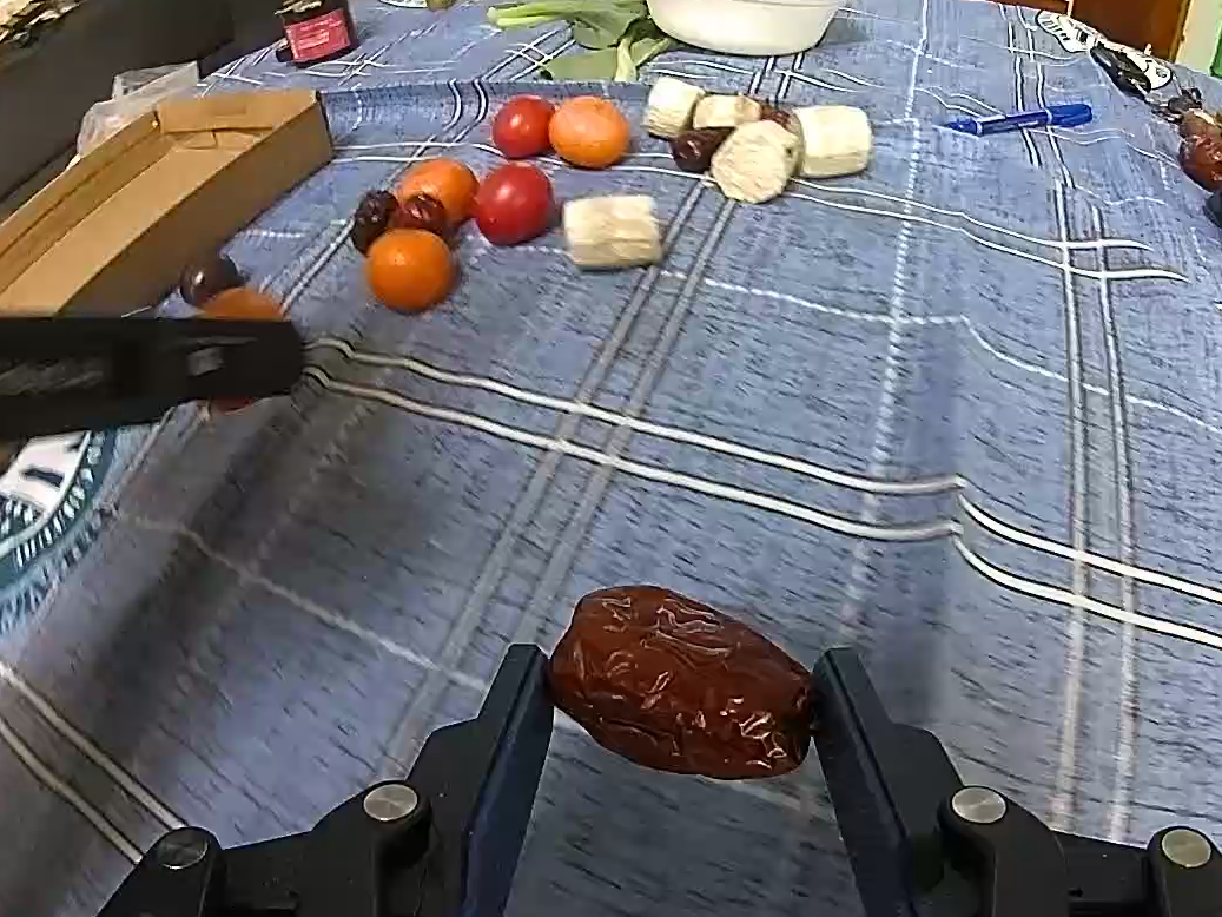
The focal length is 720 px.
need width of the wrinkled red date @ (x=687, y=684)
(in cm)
About 2.7 centimetres
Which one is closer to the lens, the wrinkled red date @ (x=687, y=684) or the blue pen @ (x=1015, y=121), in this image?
The wrinkled red date
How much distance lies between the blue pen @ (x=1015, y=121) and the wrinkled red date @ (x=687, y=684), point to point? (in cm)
About 36.8 centimetres
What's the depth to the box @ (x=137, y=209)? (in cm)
About 33.3 centimetres
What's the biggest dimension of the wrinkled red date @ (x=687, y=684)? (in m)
About 0.042 metres
